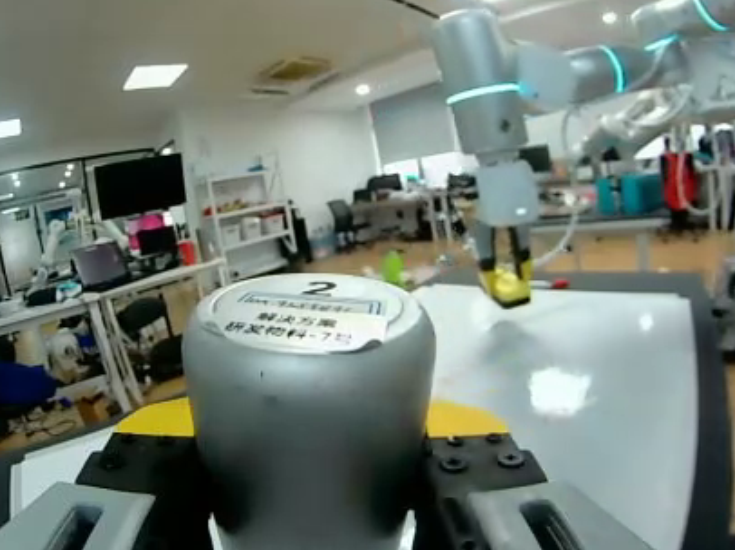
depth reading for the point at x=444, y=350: 566 millimeters
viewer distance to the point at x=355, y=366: 64 millimeters
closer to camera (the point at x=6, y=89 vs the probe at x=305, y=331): The probe at x=305, y=331
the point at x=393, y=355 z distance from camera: 68 millimeters
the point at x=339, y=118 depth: 5816 millimeters
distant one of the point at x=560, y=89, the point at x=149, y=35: The point at x=149, y=35
